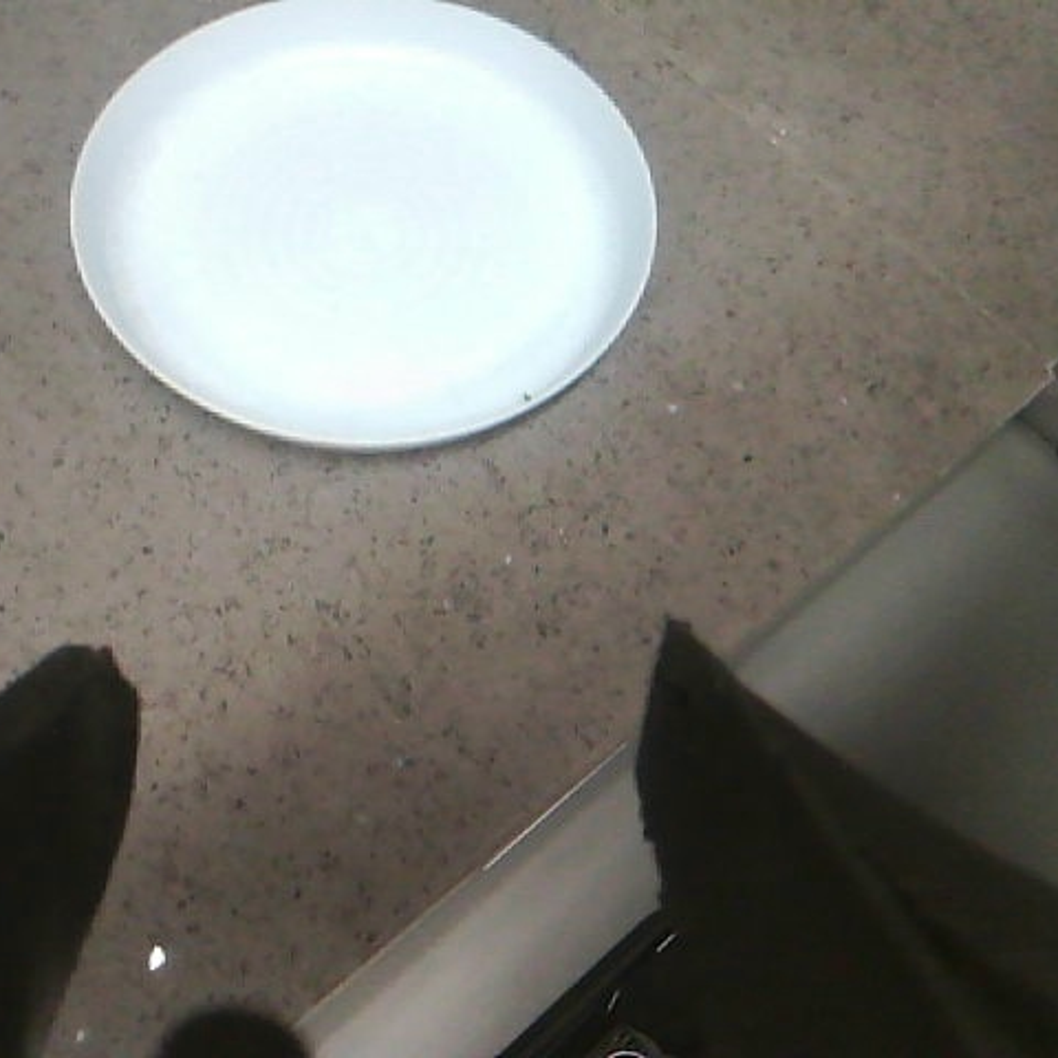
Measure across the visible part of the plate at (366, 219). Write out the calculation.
True span: about 18.2 cm
Edge pixels: (71, 224), (655, 224)
Span in the image = 655 - 71 = 584 px
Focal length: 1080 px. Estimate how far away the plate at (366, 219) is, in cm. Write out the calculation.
Depth = focal length * true span / span in the image = 1080 * 18.2 / 584 = 33.7 cm
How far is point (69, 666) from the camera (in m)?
0.10
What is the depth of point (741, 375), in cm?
34.2
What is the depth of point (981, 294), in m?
0.36
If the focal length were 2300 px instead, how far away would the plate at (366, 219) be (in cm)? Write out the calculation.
Depth = focal length * true span / span in the image = 2300 * 18.2 / 584 = 71.7 cm
